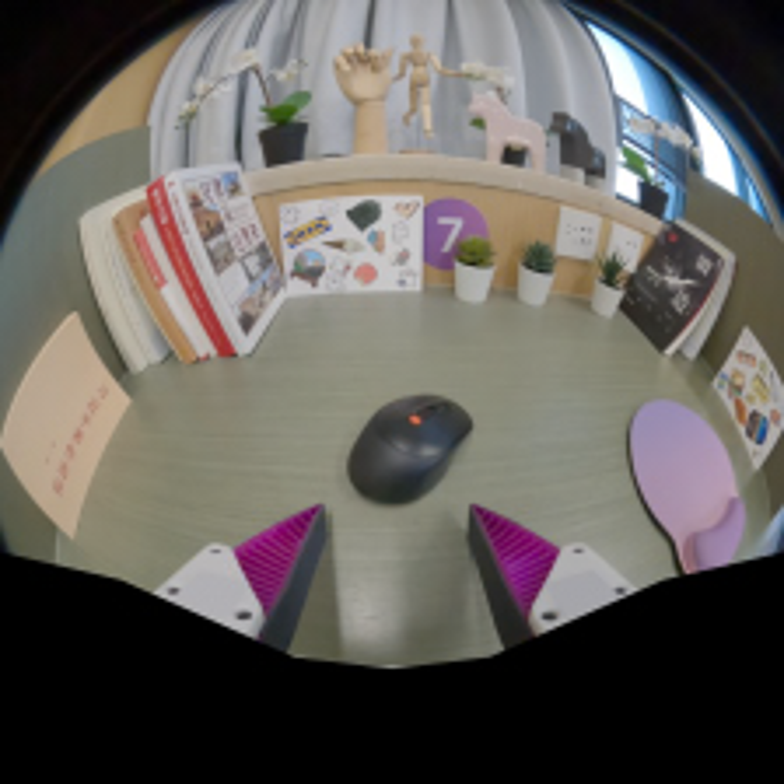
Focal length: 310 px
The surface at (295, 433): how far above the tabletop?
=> About 0 mm
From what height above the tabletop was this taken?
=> About 202 mm
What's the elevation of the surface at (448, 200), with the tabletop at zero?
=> About 143 mm
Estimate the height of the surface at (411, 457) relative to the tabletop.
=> About 34 mm
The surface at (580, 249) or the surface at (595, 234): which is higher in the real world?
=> The surface at (595, 234)
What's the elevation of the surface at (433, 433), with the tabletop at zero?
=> About 37 mm
